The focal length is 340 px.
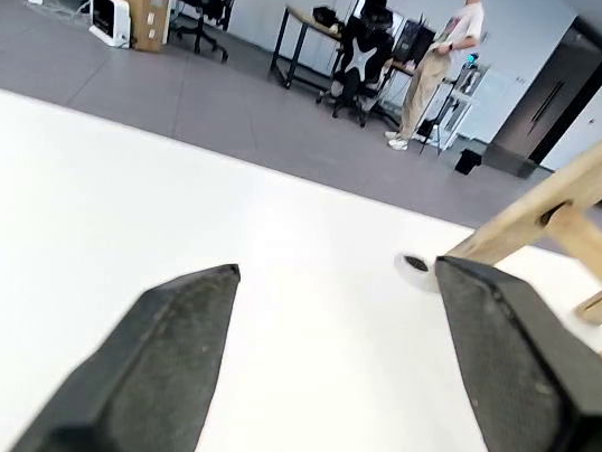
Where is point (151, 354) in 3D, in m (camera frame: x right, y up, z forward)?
(-0.026, -0.022, 0.059)

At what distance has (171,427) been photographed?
0.063m

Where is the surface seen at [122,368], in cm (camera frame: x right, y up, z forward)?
(-2.8, -2.3, 5.3)

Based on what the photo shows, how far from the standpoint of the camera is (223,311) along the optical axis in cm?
8.8

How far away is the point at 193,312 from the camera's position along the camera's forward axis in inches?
2.90

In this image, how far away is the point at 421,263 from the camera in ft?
1.321

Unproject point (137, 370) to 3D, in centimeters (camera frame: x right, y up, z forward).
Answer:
(-2.6, -2.3, 5.5)

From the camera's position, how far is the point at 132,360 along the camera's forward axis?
5.5 centimetres

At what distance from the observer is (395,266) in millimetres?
375

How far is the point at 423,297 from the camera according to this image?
0.347m

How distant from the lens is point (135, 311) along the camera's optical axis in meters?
0.067

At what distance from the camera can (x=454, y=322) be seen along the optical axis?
0.274 feet
